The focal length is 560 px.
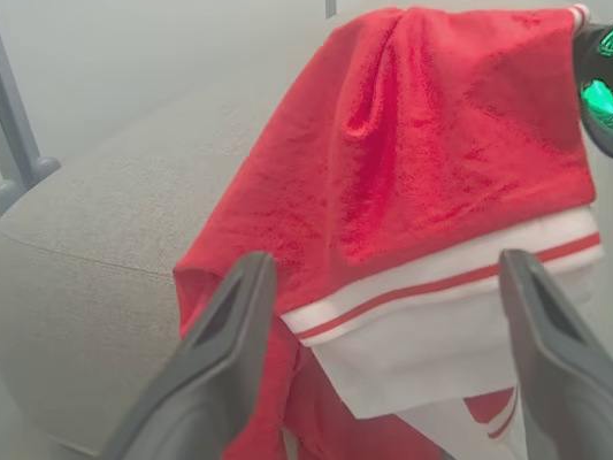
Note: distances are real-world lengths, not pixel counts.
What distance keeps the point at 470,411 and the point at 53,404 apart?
0.453 meters

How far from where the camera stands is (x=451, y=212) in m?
0.176

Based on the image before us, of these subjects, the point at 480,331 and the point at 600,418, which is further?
the point at 480,331

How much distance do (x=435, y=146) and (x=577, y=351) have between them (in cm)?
11.5

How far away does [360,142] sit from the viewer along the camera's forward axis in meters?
0.195

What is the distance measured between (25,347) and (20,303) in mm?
45

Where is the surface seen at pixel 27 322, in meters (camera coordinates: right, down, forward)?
(-0.235, 0.079, 0.516)

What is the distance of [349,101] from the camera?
199 mm

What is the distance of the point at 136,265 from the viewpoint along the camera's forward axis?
0.464 meters

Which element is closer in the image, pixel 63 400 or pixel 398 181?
pixel 398 181

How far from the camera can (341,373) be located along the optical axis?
21.5 cm

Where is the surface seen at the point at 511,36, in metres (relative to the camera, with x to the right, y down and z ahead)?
(0.063, -0.060, 0.164)

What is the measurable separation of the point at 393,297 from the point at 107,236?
35.3cm

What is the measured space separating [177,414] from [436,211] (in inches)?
4.72

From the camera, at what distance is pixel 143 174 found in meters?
0.541

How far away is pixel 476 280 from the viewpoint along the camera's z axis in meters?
0.175

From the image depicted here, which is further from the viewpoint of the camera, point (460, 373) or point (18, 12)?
point (18, 12)

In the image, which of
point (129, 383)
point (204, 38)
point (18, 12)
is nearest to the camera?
point (129, 383)

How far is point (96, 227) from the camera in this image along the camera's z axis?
499 millimetres

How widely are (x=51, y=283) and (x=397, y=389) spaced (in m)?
0.373

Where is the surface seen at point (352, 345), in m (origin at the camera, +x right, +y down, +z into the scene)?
(0.017, 0.043, 0.207)

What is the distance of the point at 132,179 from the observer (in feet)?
1.763

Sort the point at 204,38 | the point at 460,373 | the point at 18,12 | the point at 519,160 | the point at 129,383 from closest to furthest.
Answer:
1. the point at 519,160
2. the point at 460,373
3. the point at 129,383
4. the point at 18,12
5. the point at 204,38
